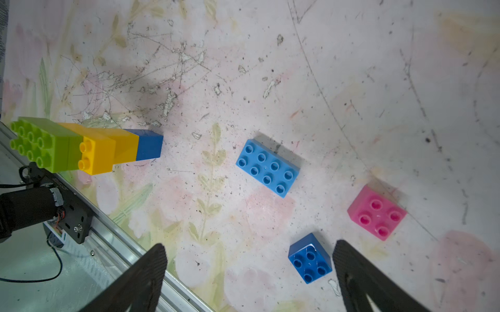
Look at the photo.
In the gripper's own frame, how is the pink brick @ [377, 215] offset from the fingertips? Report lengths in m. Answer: right 0.115 / down 0.028 / forward 0.054
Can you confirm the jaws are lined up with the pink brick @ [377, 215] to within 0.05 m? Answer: No
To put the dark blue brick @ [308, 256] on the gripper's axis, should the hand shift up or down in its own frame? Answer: down
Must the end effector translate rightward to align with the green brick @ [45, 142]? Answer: No
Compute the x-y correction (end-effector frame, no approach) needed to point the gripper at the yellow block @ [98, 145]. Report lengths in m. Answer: left 0.143 / up 0.020
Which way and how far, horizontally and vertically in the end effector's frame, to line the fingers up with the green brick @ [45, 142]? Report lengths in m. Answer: left 0.175 / up 0.028
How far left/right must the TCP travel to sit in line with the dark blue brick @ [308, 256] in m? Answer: right 0.060
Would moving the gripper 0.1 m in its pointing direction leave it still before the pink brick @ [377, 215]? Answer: No
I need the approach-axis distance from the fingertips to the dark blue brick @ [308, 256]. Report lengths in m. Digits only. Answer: 0.053
